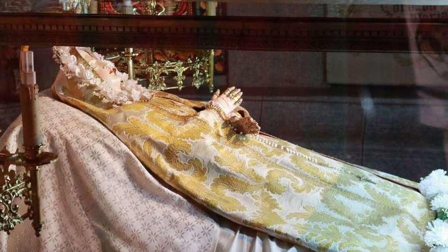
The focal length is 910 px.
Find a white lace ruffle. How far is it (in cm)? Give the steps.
Location: (98, 82)
Endpoints: (54, 55), (149, 99)
Span in the image = sqrt((149 - 54)^2 + (99 - 55)^2) = 105 px
True span: about 41.0 cm
Distance from the camera = focal length * true span / span in the image = 910 * 41.0 / 105 = 355.3 cm
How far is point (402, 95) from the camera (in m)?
2.783
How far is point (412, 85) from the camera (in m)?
2.734
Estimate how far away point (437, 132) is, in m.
2.857
